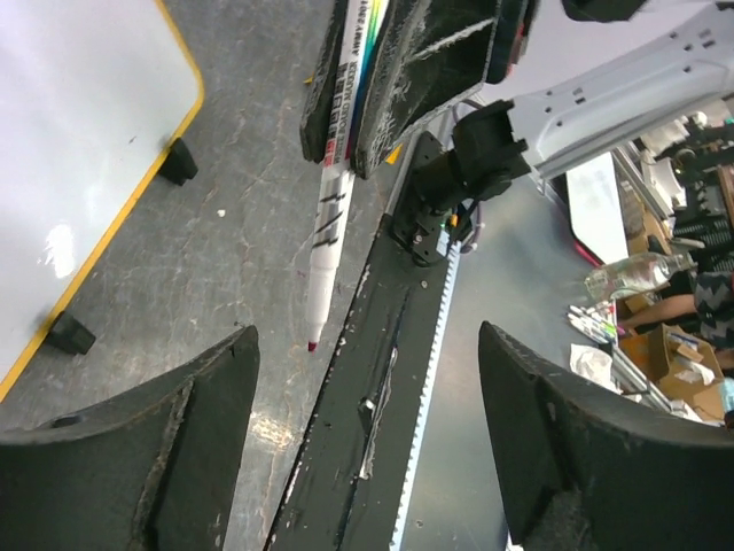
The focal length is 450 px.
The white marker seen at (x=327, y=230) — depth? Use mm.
144 mm.
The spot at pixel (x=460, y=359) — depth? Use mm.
533 mm.
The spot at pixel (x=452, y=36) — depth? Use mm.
145 mm.
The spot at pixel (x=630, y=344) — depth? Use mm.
2350 mm.
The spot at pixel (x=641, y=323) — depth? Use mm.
2474 mm.
